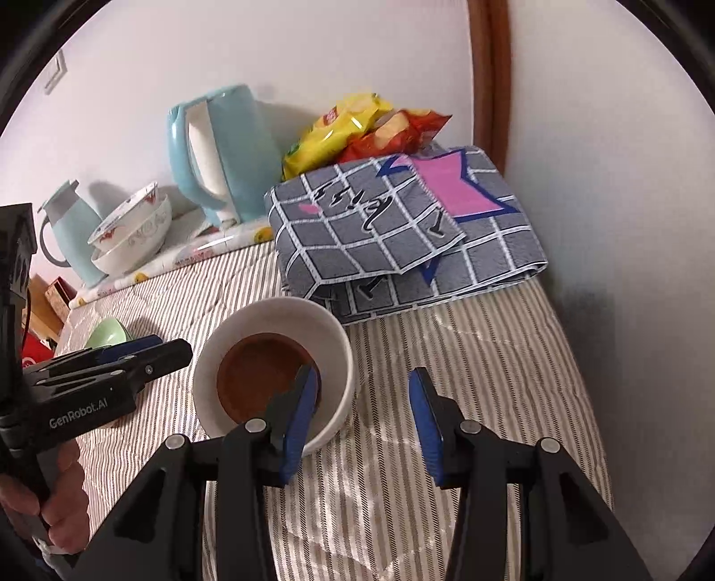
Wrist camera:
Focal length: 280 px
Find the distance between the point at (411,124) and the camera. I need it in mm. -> approx. 281 mm
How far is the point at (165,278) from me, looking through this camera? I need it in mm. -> approx. 346 mm
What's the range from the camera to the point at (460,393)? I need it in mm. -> approx. 201 mm
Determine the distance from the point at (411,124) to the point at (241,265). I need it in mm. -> approx. 278 mm
